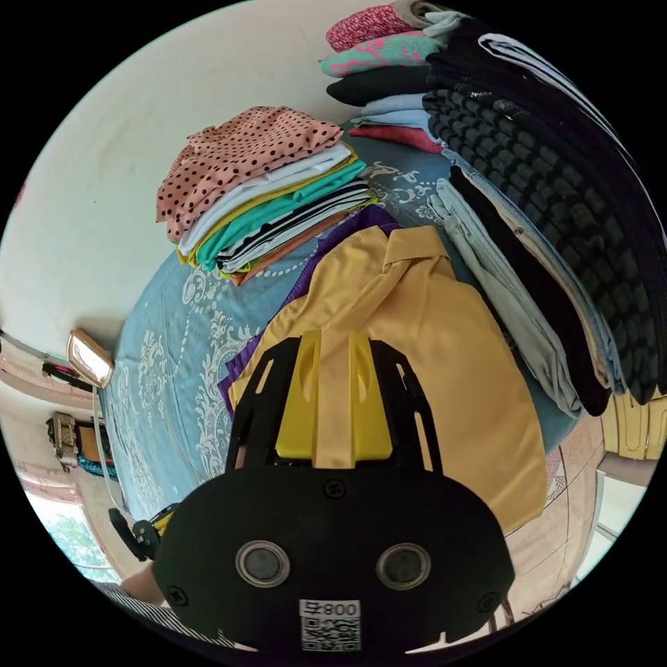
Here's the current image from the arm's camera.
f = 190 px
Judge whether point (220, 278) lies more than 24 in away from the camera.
No
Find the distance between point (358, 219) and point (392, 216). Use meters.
0.081
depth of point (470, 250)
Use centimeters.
25.5
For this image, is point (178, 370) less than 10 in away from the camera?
No
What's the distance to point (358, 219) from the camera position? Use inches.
12.7
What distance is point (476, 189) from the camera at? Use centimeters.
21.4
